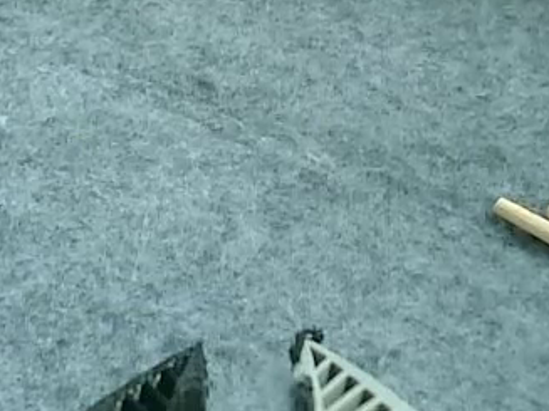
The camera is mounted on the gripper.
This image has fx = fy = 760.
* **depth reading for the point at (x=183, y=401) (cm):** 12.1
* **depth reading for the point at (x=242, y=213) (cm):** 20.3
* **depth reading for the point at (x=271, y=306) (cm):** 18.9
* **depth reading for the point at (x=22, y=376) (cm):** 17.7
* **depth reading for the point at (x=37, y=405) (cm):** 17.3
